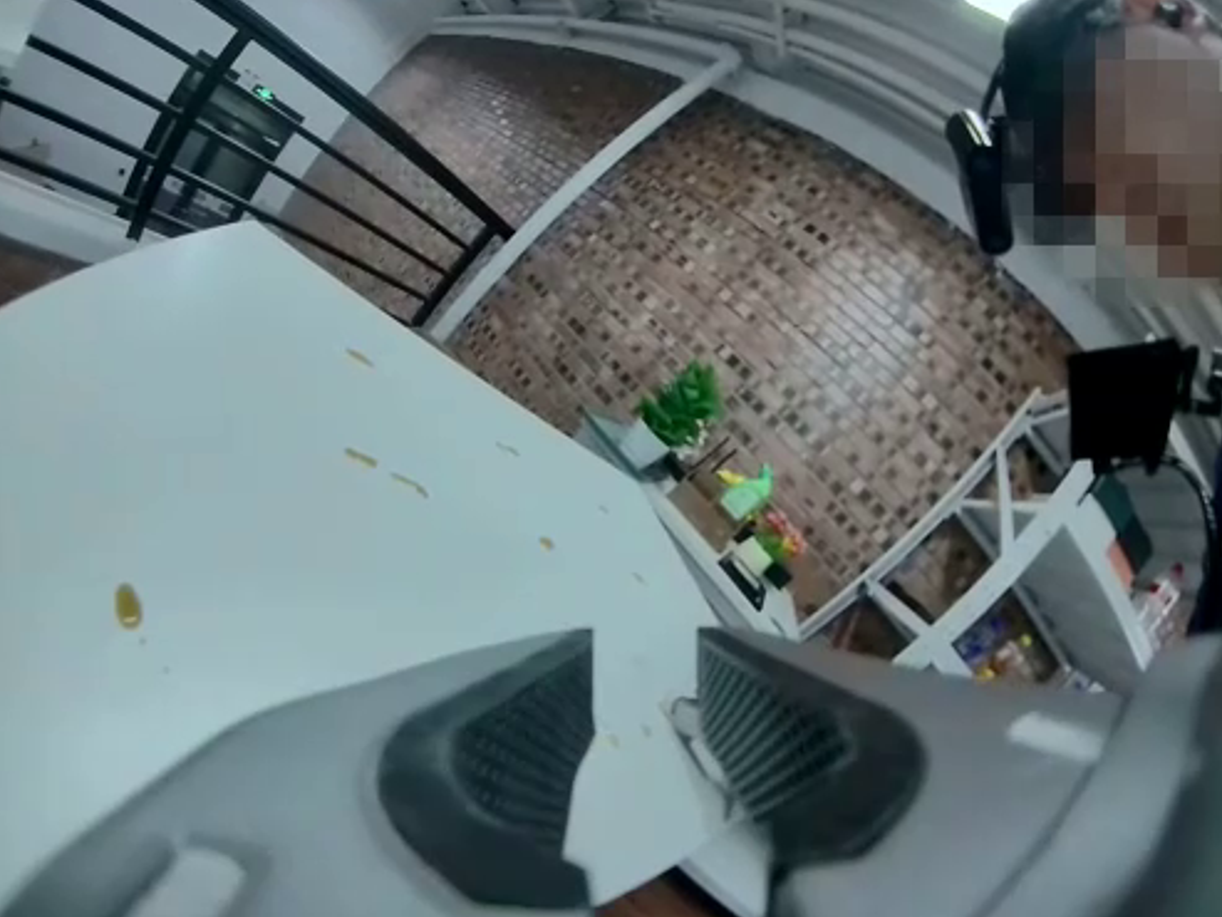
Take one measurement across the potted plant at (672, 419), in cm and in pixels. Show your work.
Physical size ~ 25.5 cm
Edges: (626, 455), (718, 384)
Size in pixels = sqrt((718 - 626)**2 + (455 - 384)**2) = 116 px
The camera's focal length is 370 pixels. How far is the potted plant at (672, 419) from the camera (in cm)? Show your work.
Distance from the camera = focal length * physical size / size in pixels = 370 * 25.5 / 116 = 81.3 cm
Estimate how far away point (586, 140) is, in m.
1.755
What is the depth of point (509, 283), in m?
1.778
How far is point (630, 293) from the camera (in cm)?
155.2
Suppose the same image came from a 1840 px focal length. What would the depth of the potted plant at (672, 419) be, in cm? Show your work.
Distance from the camera = focal length * physical size / size in pixels = 1840 * 25.5 / 116 = 404.5 cm
